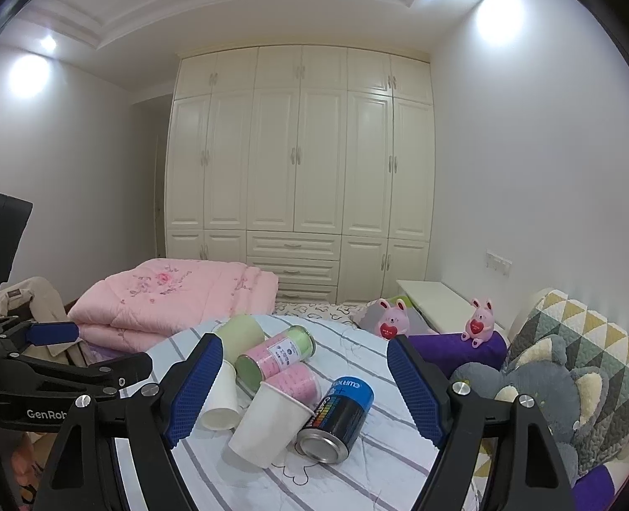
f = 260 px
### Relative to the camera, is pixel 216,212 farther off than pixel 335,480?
yes

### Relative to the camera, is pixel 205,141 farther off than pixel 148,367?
yes

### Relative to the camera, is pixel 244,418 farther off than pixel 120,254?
no

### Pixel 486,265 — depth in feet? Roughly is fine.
4 feet

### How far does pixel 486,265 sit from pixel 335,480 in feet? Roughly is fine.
5 feet

